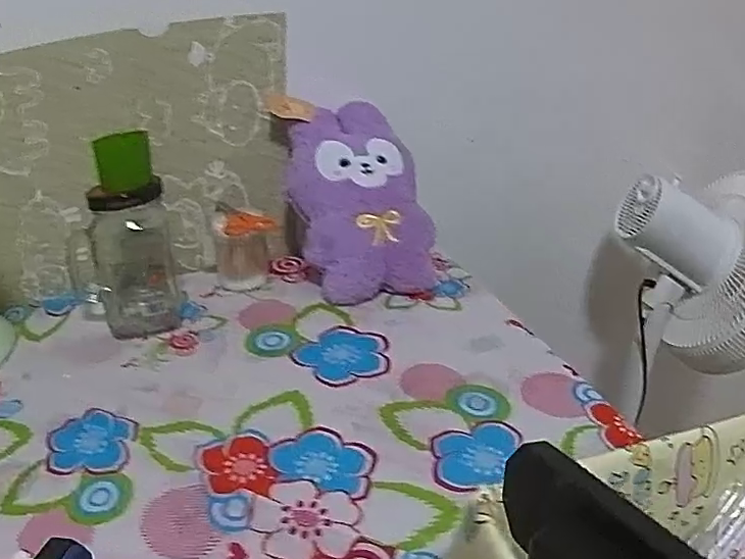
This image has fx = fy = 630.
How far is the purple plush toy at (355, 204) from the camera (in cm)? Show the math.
True size ≈ 11.9 cm
Edges: (305, 220), (415, 186)
Size in the image = √((415 - 305)² + (220 - 186)²) = 115 px
Depth = focal length · true size / size in the image = 630 · 11.9 / 115 = 65.2 cm
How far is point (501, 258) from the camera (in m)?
0.832
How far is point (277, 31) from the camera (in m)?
0.603
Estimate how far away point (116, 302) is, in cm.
55.0
